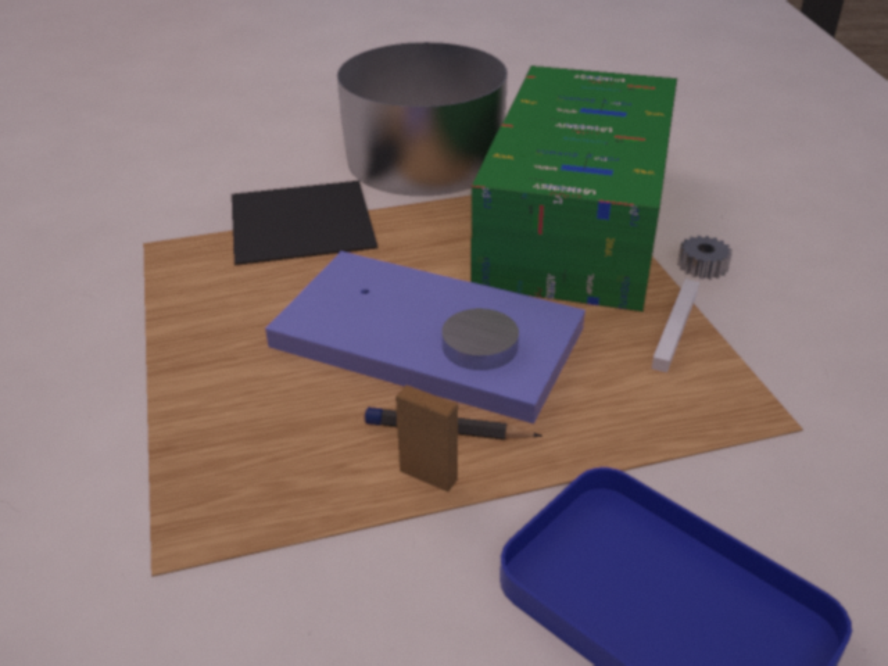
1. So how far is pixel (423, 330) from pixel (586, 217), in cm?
11.3 cm.
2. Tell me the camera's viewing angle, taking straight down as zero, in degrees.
52 degrees.
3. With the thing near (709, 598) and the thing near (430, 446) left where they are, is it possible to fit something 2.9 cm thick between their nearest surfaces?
Yes.
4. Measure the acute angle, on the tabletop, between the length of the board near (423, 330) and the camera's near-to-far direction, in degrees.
66 degrees.
